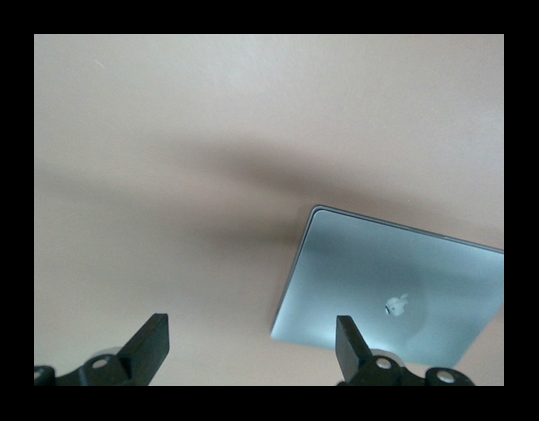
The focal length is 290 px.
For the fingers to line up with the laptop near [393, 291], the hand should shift 177 mm right.
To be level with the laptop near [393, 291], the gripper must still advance 218 mm.
